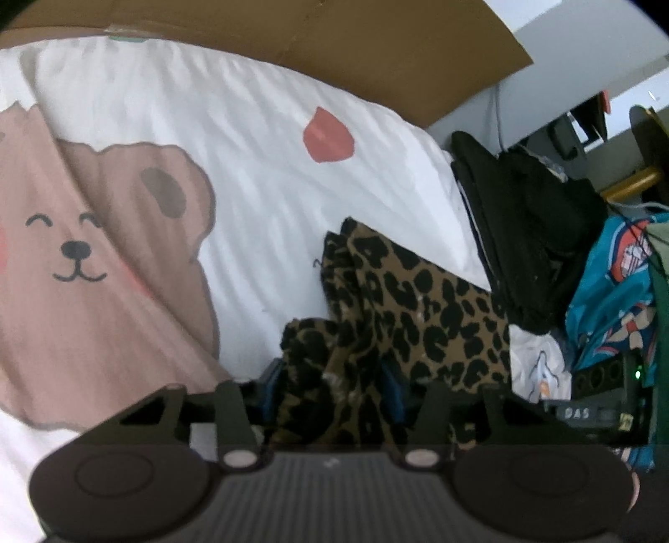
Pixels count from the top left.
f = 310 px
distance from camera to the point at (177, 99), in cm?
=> Its depth is about 16.2cm.
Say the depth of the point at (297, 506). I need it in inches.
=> I'd say 1.7in.
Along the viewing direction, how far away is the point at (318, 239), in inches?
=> The camera is 7.7in from the point at (318, 239).
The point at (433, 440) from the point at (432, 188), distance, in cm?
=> It's about 28.8cm.
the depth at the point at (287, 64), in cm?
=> The point at (287, 64) sits about 26.1cm away.
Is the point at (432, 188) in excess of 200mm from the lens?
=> yes
